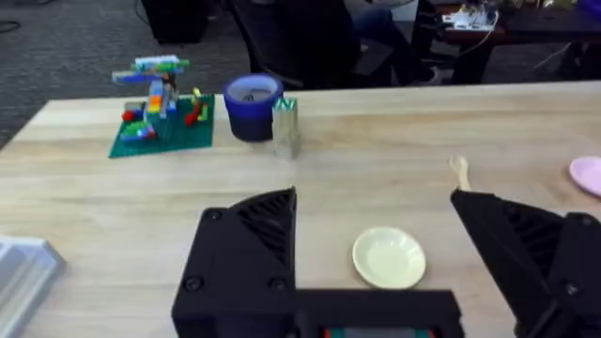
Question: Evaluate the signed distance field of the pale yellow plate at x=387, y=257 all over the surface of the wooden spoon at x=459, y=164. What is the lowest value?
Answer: roughly 12.2 centimeters

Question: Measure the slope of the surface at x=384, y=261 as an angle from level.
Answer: roughly 2°

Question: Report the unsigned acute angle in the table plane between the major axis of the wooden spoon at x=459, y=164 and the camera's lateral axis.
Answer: roughly 88°

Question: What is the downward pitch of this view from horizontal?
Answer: roughly 43°

